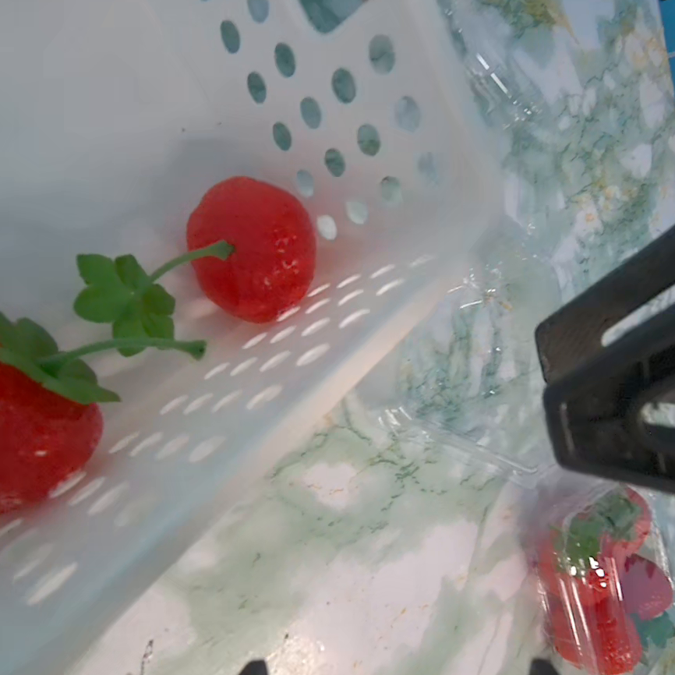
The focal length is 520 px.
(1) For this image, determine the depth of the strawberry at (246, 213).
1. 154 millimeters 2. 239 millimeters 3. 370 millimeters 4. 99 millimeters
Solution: 1.
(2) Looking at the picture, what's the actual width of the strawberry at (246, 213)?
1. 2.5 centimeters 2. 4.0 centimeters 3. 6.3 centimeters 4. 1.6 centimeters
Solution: 2.
